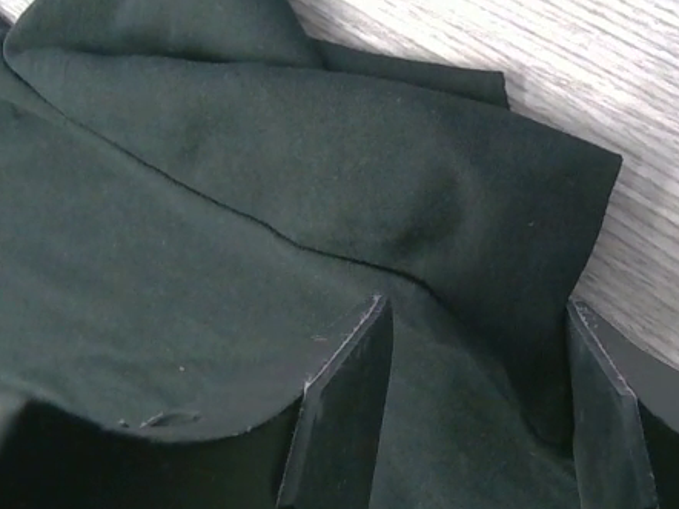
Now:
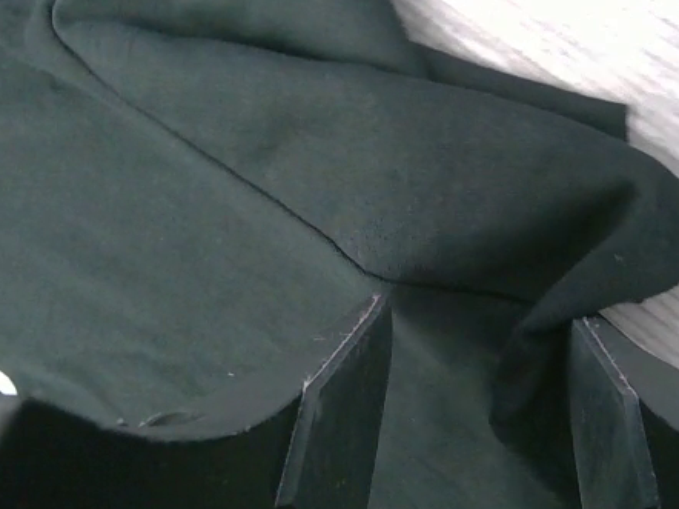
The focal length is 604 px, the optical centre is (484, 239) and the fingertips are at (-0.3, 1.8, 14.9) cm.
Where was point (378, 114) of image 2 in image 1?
[273, 106]
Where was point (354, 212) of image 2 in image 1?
[275, 199]
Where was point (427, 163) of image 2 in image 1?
[320, 147]
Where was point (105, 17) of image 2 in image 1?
[49, 45]
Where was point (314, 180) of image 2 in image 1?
[235, 174]
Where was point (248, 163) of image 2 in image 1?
[177, 166]
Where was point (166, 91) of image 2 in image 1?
[98, 106]
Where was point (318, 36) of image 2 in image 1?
[222, 41]
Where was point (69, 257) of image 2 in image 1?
[37, 270]
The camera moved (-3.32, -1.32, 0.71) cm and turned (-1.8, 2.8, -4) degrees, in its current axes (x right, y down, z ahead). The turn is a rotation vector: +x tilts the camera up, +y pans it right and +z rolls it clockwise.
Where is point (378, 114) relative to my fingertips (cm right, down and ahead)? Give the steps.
Same point in image 1: (273, 106)
Lens distortion: small
Corrected for the turn = (273, 106) rotated by (1.8, -2.8, 4) degrees = (248, 67)
Parallax in x = 248 − 378 = -130 px
Pixels from centre = 248 − 484 = -236 px
Depth = (focal length × move right − pixels from centre × move ahead) / parallax = (604 × (-3.32) − (-236) × 0.71) / (-130) = (-2005.28 − (-167.56)) / (-130) = -1837.72 / (-130) = 14.1 cm
Right of the camera = (x − centre x) × depth / focal length = (378 − 484) × 14.1 / 604 = -2.5 cm
Down from the camera = (y − centre y) × depth / focal length = (114 − 239) × 14.1 / 604 = -2.9 cm
Offset = (right, down, depth) − fingertips = (-2.5, -2.9, 14.1) − (-0.3, 1.8, 14.9) = (-2.2, -4.7, -0.8) cm
Would the fingertips close on that exact spot? no
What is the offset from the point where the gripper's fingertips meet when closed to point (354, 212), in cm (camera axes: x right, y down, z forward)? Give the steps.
Same point in image 1: (275, 199)
Lens distortion: small
Corrected for the turn = (275, 199) rotated by (1.8, -2.8, 4) degrees = (245, 163)
Parallax in x = 245 − 354 = -109 px
Pixels from centre = 245 − 484 = -239 px
Depth = (focal length × move right − pixels from centre × move ahead) / parallax = (604 × (-3.32) − (-239) × 0.71) / (-109) = (-2005.28 − (-169.69)) / (-109) = -1835.59 / (-109) = 16.8 cm
Right of the camera = (x − centre x) × depth / focal length = (354 − 484) × 16.8 / 604 = -3.6 cm
Down from the camera = (y − centre y) × depth / focal length = (212 − 239) × 16.8 / 604 = -0.8 cm
Offset = (right, down, depth) − fingertips = (-3.6, -0.8, 16.8) − (-0.3, 1.8, 14.9) = (-3.3, -2.6, 1.9) cm
Would the fingertips close on that exact spot? no
